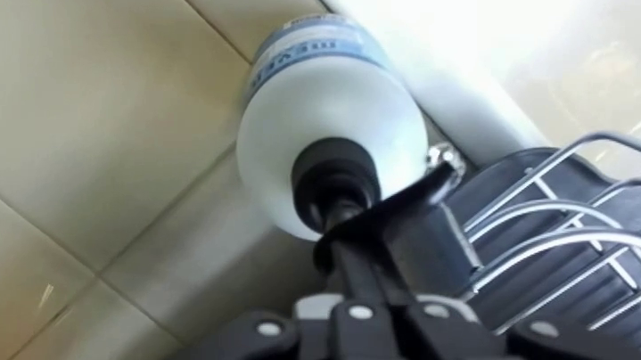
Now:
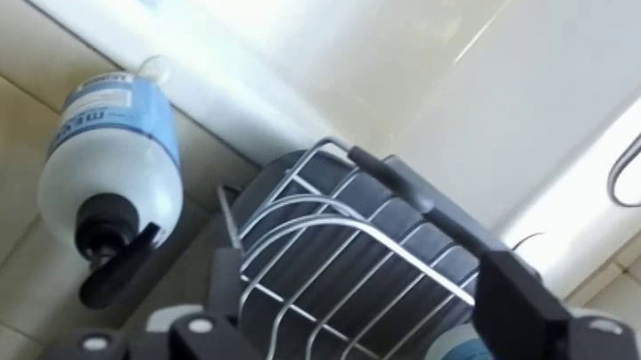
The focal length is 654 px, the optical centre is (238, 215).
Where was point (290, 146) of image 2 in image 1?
[518, 144]
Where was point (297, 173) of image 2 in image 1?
[541, 175]
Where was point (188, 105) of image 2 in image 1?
[407, 73]
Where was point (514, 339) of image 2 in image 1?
on the gripper
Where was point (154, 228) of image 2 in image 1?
[434, 186]
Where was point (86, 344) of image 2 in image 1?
on the gripper
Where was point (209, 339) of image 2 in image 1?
on the gripper
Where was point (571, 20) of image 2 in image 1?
out of view
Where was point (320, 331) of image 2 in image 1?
out of view
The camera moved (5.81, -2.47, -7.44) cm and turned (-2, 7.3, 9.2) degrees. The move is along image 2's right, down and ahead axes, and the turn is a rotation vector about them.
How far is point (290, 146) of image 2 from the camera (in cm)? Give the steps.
In image 1: (518, 144)
Lens distortion: small
Corrected for the turn = (518, 144) rotated by (2, -7.3, -9.2) degrees = (410, 89)
Disparity in x = 410 − 290 = 120 px
Pixels from centre = 410 − 238 = 172 px
Depth = (focal length × move right − pixels from centre × move ahead) / disparity = (654 × 5.81 − 172 × (-7.44)) / 120 = (3799.74 − (-1279.68)) / 120 = 5079.42 / 120 = 42.3 cm
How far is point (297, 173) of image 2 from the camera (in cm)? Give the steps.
In image 1: (541, 175)
Lens distortion: small
Corrected for the turn = (541, 175) rotated by (2, -7.3, -9.2) degrees = (435, 115)
Disparity in x = 435 − 297 = 138 px
Pixels from centre = 435 − 238 = 197 px
Depth = (focal length × move right − pixels from centre × move ahead) / disparity = (654 × 5.81 − 197 × (-7.44)) / 138 = (3799.74 − (-1465.68)) / 138 = 5265.42 / 138 = 38.2 cm
